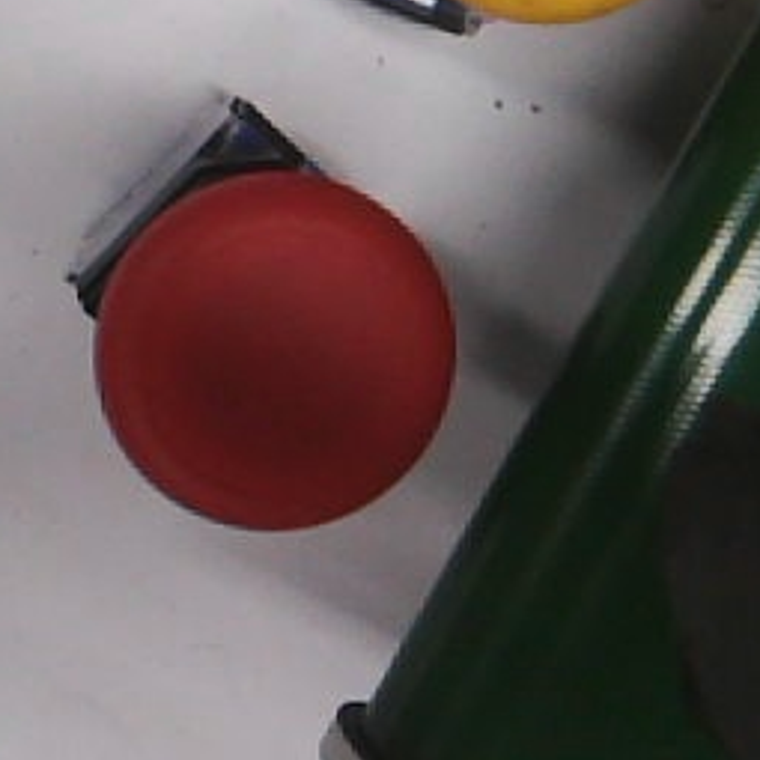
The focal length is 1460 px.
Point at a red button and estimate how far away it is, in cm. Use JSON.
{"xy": [272, 320], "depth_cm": 15.2}
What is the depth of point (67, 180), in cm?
22.2
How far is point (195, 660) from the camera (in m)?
0.233
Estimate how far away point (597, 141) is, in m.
0.229
